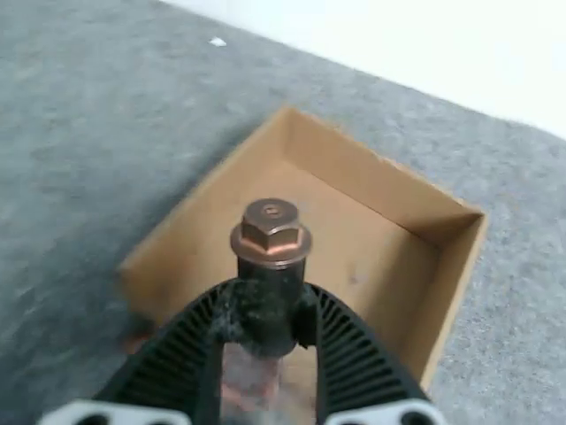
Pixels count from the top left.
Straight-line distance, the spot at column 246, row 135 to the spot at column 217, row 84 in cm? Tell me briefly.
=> About 6.2 centimeters.
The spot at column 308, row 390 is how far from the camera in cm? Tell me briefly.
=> 22.1 centimeters, roughly.
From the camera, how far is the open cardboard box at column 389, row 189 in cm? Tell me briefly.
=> Around 27.7 centimeters.
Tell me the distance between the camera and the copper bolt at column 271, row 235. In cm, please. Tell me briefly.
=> Roughly 9.6 centimeters from the viewpoint.
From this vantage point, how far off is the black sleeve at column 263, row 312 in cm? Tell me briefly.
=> 10.3 centimeters from the camera.
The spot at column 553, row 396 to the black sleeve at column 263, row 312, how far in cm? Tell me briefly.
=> Straight line: 23.8 centimeters.
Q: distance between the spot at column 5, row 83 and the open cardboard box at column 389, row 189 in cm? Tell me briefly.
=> ~30.1 centimeters
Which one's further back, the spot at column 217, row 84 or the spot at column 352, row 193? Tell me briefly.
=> The spot at column 217, row 84 is farther.
